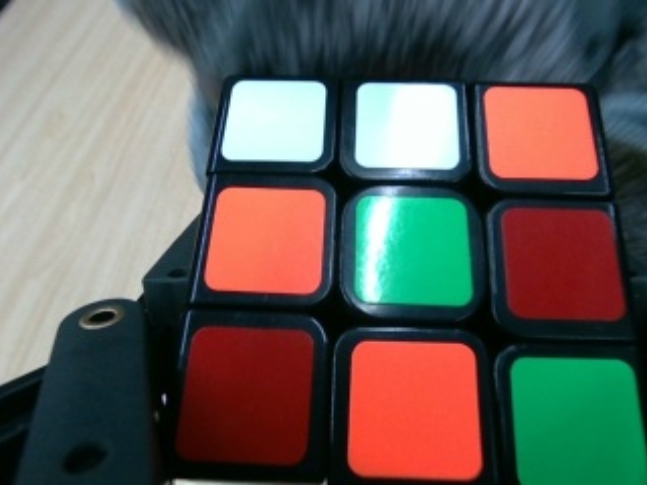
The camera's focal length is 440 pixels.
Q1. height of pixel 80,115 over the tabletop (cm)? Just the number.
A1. 0.0

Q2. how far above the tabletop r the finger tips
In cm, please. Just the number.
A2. 7.9

